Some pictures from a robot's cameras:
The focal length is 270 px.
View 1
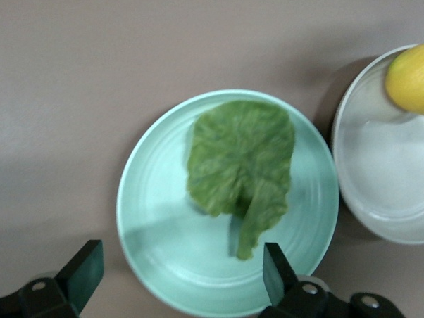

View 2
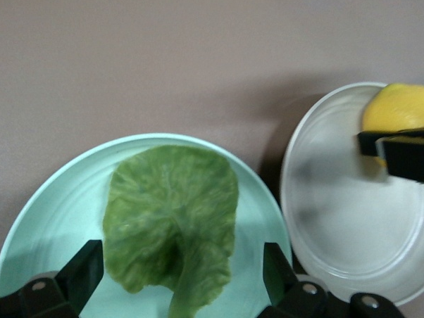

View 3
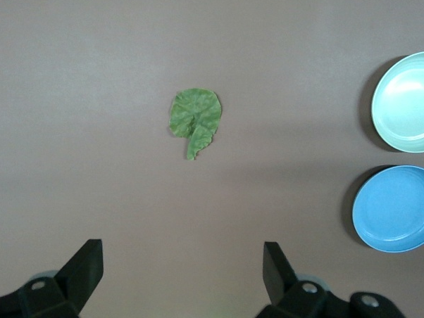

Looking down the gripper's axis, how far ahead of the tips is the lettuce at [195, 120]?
Roughly 41.1 cm.
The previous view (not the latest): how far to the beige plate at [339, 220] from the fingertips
17.3 cm away.
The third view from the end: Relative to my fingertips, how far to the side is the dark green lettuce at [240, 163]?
Close to 4.7 cm to the right.
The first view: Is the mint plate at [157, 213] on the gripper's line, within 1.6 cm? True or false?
false
